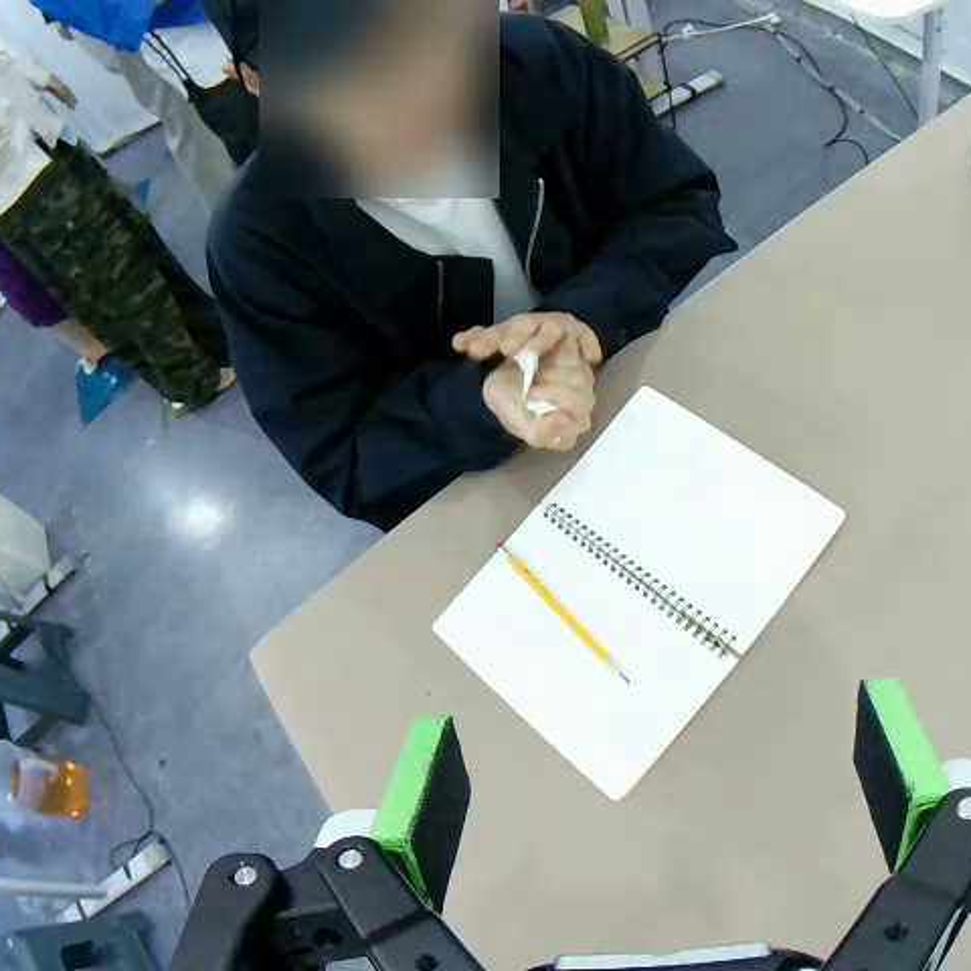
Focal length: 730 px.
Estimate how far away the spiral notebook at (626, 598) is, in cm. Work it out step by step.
Physical span ≈ 28.2 cm
Edges: (523, 716), (754, 453)
Apparent span = √((754 - 523)² + (716 - 453)²) = 350 px
Depth = focal length × physical span / apparent span = 730 × 28.2 / 350 = 58.8 cm
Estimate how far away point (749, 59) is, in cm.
211.4
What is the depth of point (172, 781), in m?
1.493
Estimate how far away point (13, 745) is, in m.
1.379
